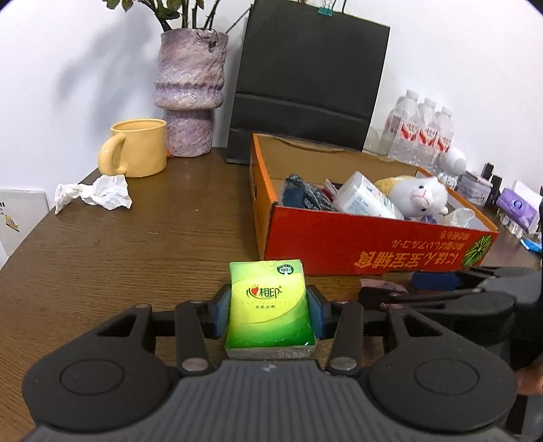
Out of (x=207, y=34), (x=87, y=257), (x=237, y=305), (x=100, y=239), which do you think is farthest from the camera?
(x=207, y=34)

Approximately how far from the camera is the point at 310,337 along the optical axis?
12.7cm

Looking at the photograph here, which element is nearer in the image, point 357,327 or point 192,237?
point 357,327

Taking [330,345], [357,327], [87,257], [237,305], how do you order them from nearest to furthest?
[357,327]
[237,305]
[330,345]
[87,257]

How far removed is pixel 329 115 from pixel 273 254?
1.074 ft

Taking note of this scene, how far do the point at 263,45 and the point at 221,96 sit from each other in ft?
0.408

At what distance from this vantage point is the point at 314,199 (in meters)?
0.206

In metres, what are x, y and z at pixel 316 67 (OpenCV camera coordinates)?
(0.082, -0.282, 0.377)

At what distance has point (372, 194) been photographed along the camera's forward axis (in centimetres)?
26.1

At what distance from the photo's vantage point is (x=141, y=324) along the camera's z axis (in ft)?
0.252

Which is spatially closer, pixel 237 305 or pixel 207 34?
pixel 237 305

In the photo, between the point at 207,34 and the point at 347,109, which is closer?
the point at 207,34

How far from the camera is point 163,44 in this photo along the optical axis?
327 mm

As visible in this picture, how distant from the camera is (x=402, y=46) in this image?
16.99 inches

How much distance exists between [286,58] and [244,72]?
0.077 meters

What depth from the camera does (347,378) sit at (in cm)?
5.3

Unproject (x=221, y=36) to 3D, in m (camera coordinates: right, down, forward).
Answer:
(-0.084, -0.333, 0.344)

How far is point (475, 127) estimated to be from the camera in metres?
0.544

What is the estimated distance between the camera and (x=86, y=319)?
148mm

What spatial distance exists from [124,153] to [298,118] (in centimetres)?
30.0

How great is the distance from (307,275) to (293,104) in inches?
12.55

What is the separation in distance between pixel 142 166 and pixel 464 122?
0.828 m

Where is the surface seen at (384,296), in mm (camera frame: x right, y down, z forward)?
(86, 51, 173)
